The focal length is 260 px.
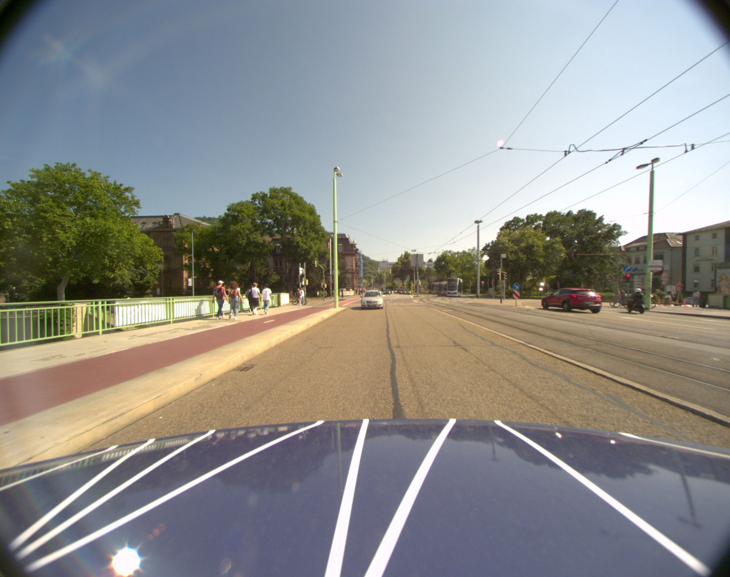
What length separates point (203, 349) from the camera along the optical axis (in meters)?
6.56

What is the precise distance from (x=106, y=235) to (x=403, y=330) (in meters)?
36.6

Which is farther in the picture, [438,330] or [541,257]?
[541,257]

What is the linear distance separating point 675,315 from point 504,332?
47.7 ft

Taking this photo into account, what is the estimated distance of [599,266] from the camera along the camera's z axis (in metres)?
59.2

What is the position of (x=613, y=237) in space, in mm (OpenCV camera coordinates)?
(53976, -11639, 55900)

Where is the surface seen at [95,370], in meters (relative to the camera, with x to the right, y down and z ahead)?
(-5.11, 1.49, 4.84)

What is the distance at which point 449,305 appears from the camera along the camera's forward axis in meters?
22.2

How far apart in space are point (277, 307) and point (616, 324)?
20.3m

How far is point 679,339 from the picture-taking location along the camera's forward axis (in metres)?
7.47

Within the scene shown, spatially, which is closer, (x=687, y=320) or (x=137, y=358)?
(x=137, y=358)

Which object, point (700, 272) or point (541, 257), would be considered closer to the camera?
point (541, 257)

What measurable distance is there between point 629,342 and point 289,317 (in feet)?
42.5

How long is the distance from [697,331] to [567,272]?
56.2 metres

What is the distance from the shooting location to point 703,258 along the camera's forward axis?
63.6m

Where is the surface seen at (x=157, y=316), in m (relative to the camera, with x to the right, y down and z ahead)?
(-7.77, 0.94, 9.51)

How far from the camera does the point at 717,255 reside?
6134cm

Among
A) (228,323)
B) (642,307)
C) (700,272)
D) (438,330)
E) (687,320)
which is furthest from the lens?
(700,272)

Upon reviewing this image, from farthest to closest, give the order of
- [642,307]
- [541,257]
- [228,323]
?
[541,257] → [642,307] → [228,323]

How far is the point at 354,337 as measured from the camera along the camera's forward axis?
29.4 ft

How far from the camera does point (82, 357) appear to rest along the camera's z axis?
5.72 meters

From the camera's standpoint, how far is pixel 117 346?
22.4 ft

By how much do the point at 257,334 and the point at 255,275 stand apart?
40976mm
